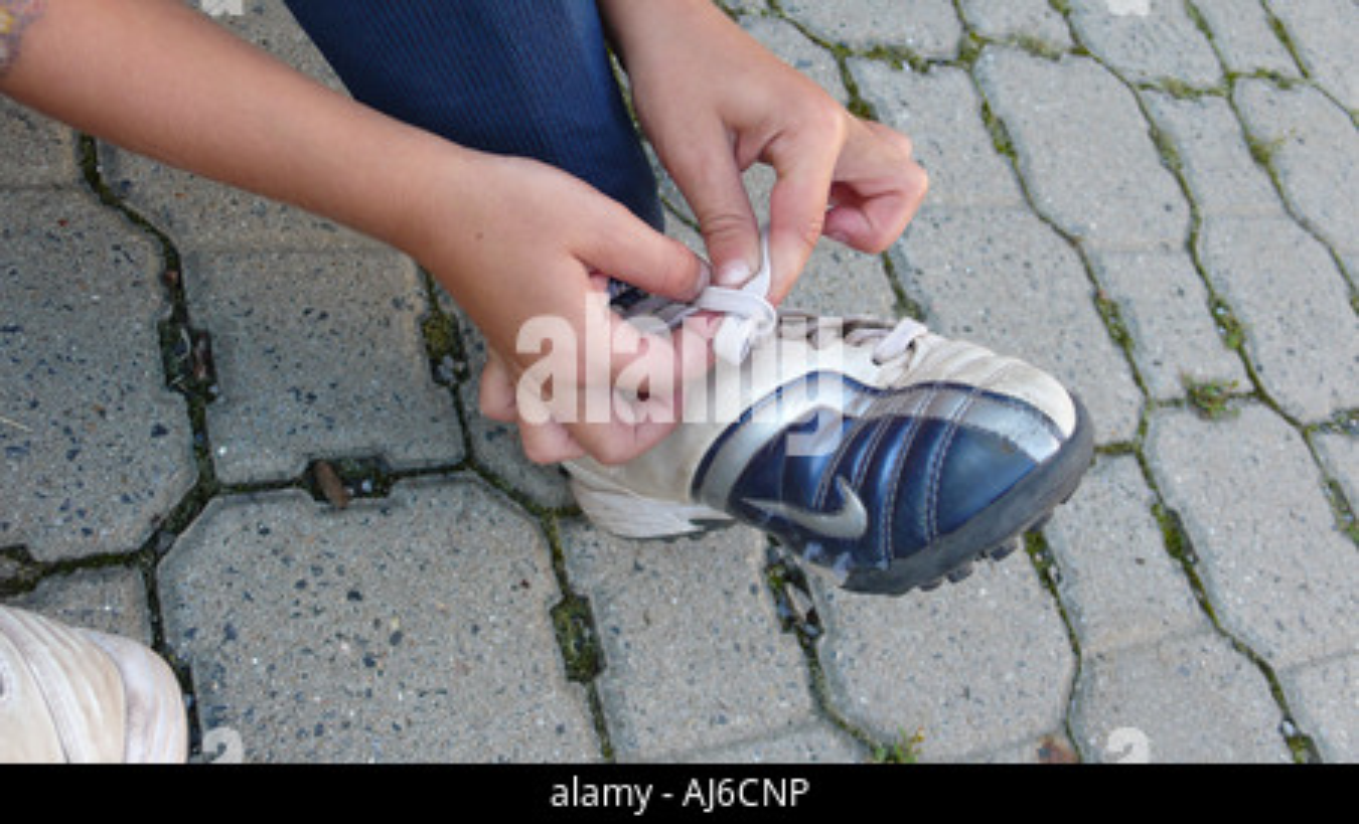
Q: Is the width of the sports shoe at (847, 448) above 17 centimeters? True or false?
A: False.
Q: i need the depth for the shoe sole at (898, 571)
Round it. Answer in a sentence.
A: The depth is 65 centimeters.
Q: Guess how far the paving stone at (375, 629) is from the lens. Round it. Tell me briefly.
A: 71 centimeters.
